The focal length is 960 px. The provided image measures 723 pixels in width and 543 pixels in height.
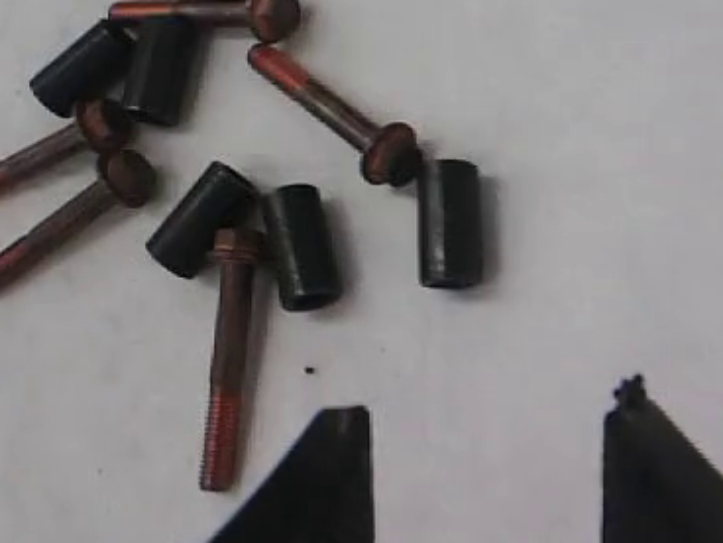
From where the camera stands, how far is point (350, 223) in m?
0.291

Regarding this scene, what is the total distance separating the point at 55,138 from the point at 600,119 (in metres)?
0.183

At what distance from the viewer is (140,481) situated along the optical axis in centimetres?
30.4

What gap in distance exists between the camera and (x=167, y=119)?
1.049 ft

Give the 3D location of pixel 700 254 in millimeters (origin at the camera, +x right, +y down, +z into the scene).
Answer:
(88, -4, 244)

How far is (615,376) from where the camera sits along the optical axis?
0.248 m

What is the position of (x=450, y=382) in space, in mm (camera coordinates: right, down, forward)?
(25, 30, 267)

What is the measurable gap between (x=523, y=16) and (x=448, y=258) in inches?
3.15

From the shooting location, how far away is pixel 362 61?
11.87 inches

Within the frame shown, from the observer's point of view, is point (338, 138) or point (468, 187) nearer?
point (468, 187)

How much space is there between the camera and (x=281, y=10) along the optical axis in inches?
11.98

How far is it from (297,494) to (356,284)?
0.622 ft

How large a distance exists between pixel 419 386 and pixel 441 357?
1.0cm

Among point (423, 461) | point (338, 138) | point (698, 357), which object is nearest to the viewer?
point (698, 357)

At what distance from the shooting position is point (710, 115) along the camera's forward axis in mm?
250

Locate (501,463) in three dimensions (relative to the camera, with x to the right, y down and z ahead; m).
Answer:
(0.037, 0.050, 0.257)

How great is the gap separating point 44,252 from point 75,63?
0.208 ft

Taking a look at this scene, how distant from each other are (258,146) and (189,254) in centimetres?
4.2

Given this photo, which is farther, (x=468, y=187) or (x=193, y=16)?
(x=193, y=16)

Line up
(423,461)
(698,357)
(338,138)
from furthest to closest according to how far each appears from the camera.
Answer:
(338,138) → (423,461) → (698,357)

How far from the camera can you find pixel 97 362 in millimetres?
320

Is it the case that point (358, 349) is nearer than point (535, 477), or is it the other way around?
point (535, 477)

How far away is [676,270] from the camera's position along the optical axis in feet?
0.807
